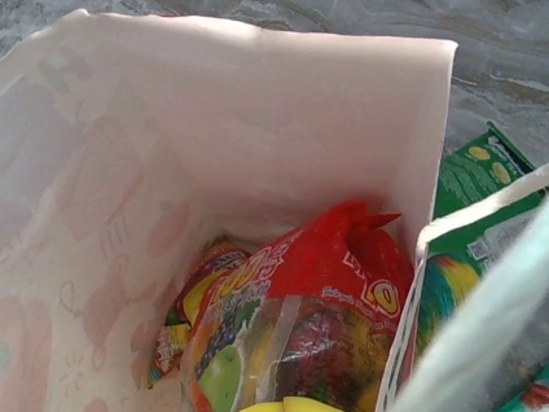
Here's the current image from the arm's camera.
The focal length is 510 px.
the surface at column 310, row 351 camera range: 19 centimeters
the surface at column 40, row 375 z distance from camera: 21 centimeters
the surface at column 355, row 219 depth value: 23 centimeters
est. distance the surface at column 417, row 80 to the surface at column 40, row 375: 19 centimeters
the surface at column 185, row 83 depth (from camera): 18 centimeters
